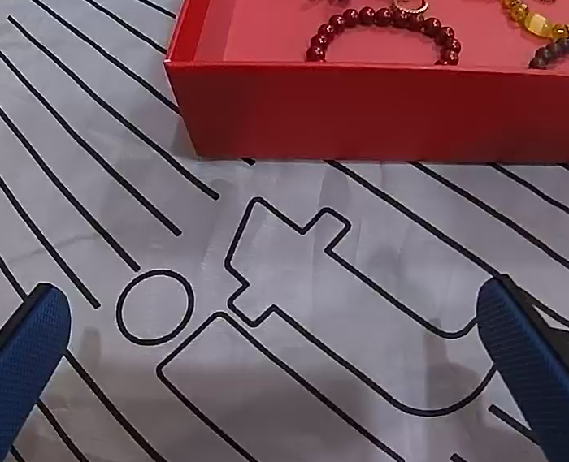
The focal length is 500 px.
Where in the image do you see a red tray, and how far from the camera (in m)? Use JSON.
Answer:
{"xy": [463, 112], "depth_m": 0.146}

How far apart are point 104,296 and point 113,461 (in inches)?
2.18

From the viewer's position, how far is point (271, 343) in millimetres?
151

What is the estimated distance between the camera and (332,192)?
0.17m

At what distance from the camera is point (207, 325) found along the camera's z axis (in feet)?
0.51

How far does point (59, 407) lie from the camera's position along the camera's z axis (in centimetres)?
14.3

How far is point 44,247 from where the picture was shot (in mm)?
168

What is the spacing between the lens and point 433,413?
138mm

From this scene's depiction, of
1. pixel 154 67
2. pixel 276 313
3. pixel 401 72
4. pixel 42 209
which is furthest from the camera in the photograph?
pixel 154 67

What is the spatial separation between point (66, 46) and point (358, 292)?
0.586 ft

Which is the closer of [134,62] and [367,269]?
[367,269]

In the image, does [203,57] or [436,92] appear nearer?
[436,92]

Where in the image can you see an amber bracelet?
(553,6)

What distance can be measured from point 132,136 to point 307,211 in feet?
0.25

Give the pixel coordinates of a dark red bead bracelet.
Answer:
(383, 19)

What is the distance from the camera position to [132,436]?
0.457 feet

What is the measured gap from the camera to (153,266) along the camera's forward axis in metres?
0.16

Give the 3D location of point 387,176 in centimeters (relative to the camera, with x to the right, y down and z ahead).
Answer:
(3.6, -1.9, 17.4)

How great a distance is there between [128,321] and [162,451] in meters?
0.04

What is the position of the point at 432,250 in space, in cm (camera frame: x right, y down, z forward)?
(4.8, 0.7, 16.1)
